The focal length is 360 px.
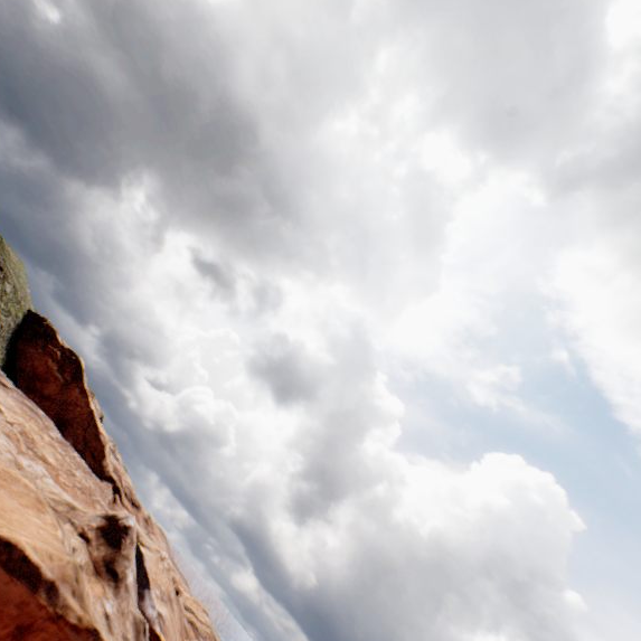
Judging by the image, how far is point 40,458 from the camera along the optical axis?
2850 centimetres

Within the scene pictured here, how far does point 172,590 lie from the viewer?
33600 mm

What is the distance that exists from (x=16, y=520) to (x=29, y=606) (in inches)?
111

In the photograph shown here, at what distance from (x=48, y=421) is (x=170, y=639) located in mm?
21829

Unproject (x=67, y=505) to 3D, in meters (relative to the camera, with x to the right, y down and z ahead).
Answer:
(-16.49, 12.00, 24.17)

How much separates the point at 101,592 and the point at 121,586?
198 cm

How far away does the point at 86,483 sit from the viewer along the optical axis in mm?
31739

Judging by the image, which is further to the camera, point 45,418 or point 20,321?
point 20,321

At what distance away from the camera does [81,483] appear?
3086cm

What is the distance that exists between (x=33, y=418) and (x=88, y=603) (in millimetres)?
29075

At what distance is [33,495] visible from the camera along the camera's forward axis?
13.2 meters

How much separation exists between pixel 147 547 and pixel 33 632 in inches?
1211

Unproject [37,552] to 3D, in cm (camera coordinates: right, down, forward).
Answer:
(-729, 595, 960)

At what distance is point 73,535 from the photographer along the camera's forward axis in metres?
21.6

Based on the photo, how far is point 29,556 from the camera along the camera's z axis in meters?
8.99

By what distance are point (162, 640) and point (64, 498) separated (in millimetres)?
12695

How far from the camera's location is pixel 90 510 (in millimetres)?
28760

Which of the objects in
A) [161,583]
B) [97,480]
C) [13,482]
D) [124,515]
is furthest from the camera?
[97,480]

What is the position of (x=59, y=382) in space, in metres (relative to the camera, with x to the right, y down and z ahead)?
(-34.23, 7.97, 48.16)

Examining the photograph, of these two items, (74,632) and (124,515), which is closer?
(74,632)

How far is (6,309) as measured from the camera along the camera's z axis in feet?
148

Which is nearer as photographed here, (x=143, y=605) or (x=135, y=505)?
(x=143, y=605)

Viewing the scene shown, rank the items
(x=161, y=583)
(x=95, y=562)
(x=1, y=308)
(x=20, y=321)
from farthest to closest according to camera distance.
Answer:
(x=20, y=321), (x=1, y=308), (x=161, y=583), (x=95, y=562)
